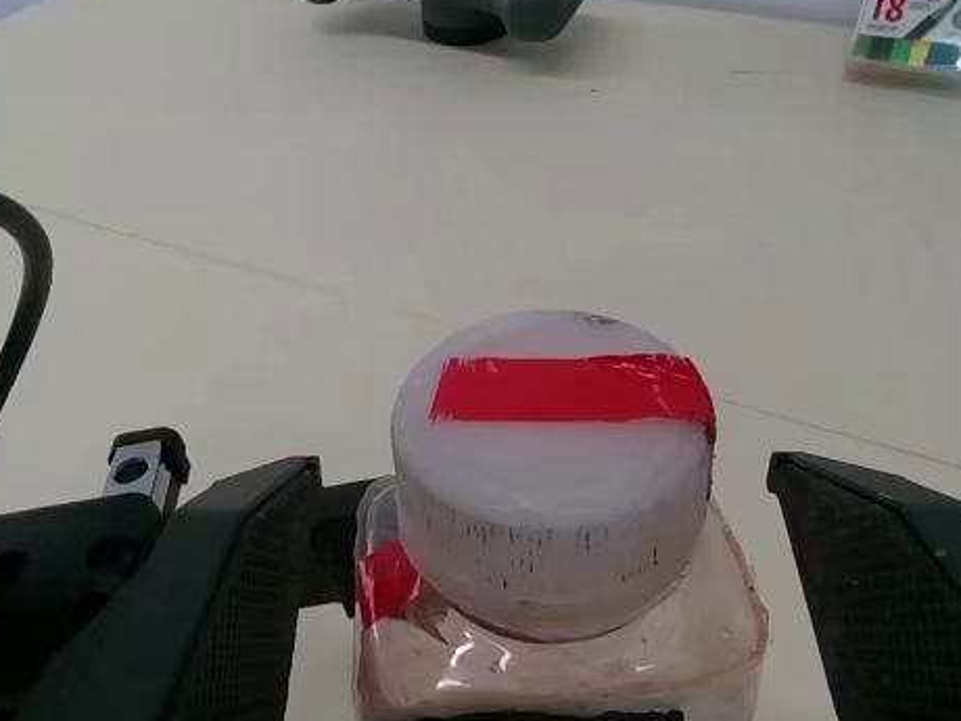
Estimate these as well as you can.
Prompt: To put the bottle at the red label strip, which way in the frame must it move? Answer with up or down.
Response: up

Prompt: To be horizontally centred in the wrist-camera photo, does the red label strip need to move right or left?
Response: left

